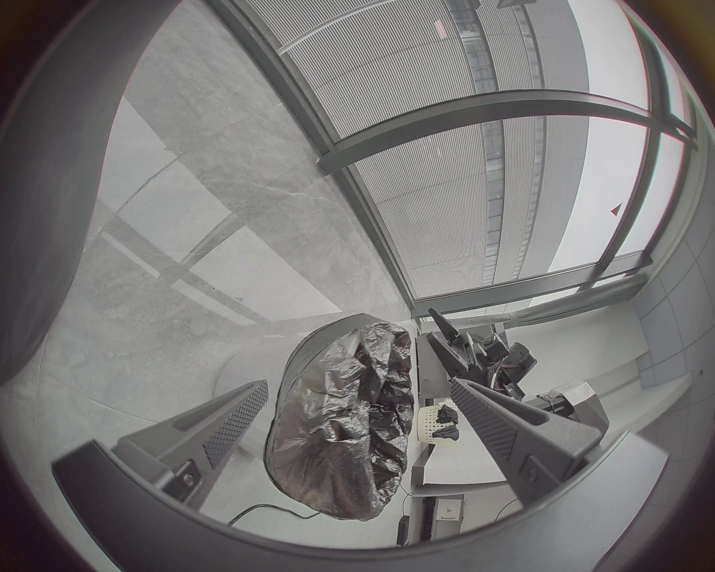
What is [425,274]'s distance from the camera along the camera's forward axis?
1.39 meters

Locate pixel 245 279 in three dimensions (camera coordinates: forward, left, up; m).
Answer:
(0.319, 0.203, 0.013)

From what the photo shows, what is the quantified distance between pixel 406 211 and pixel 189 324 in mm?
981

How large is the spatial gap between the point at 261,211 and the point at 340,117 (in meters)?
0.55

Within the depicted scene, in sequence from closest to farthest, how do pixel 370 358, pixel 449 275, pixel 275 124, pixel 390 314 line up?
pixel 370 358
pixel 275 124
pixel 390 314
pixel 449 275

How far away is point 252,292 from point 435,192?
0.89 metres

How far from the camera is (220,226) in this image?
0.925 ft

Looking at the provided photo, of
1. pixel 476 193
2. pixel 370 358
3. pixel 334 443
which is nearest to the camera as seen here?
pixel 334 443

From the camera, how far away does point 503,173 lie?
0.69 metres

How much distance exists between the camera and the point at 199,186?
24.5 centimetres

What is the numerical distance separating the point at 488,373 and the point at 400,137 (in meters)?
0.71

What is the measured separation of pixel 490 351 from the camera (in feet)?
0.82

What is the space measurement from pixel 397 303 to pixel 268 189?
3.625ft

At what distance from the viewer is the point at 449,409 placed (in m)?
1.21

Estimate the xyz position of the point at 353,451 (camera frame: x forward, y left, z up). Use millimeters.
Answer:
(103, 3, -109)

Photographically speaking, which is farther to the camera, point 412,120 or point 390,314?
point 390,314

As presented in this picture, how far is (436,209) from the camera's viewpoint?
0.91 m

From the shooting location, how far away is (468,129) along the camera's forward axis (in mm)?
560

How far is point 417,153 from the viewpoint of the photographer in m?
0.68

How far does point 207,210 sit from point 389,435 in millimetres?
453

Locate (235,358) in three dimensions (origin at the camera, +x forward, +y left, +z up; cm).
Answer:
(26.9, 19.6, -11.5)

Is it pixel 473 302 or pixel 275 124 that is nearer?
pixel 275 124

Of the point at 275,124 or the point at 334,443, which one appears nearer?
the point at 334,443
